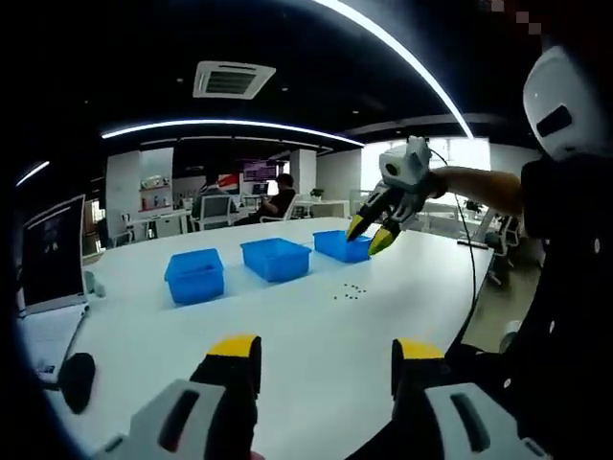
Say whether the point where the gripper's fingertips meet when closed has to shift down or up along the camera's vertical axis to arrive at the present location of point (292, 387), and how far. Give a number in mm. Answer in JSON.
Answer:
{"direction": "down", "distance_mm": 90}

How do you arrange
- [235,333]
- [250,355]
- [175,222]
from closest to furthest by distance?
[250,355]
[235,333]
[175,222]

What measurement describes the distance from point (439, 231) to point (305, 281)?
2062 millimetres

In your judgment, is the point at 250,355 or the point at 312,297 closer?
the point at 250,355

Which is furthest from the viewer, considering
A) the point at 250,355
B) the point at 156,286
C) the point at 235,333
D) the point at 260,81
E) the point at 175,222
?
the point at 175,222

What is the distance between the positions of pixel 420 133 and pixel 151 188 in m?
5.876

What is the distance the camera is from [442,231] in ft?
6.271

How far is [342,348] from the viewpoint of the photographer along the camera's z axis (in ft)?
0.747

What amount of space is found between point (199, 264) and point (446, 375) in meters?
0.515

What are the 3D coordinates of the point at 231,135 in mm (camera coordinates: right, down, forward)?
(-2019, -2547, 3737)

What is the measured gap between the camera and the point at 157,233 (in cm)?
234.6

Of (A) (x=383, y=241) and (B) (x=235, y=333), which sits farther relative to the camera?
(A) (x=383, y=241)

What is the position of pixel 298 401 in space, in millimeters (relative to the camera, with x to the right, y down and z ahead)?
(-21, 145, 151)

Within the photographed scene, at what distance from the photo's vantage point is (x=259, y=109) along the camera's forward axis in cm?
285.3

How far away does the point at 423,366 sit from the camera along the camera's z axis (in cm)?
7.3

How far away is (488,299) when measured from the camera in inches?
62.01

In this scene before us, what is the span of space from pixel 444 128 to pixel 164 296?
17.155 ft

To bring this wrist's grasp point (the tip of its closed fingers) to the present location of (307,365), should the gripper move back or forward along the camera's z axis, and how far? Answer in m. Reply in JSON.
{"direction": "forward", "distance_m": 0.075}

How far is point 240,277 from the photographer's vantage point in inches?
16.71

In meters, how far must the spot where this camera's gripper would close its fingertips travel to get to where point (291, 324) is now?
0.167

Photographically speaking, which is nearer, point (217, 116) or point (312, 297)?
point (312, 297)

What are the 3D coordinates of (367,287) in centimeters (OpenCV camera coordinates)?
(9.3, 7.9, 38.8)

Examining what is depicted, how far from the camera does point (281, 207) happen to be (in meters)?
2.368

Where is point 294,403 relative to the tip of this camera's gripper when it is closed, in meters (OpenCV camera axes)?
(-0.022, 0.096, 0.023)

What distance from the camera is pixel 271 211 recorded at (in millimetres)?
2360

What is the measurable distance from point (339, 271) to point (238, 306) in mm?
245

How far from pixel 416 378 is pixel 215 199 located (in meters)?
2.833
